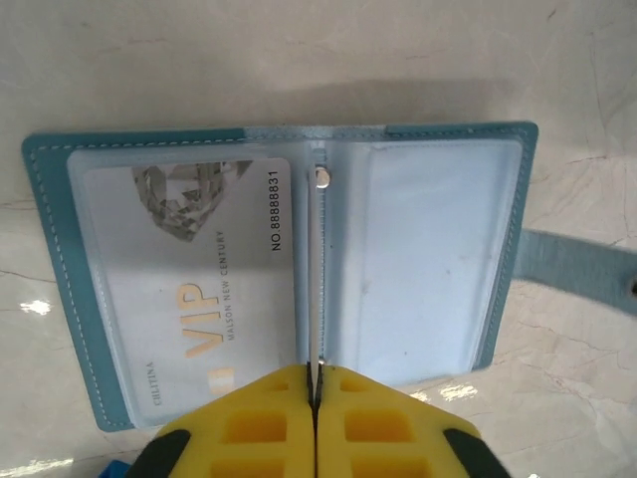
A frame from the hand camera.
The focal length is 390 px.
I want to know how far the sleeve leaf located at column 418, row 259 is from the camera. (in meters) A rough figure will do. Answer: 0.13 m
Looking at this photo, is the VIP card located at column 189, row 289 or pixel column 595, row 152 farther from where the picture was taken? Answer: pixel column 595, row 152
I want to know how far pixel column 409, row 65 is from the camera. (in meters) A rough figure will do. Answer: 0.13 m
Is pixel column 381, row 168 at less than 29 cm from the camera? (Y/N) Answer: Y
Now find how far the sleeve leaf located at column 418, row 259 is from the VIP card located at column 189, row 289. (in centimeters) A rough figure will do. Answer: 8 cm
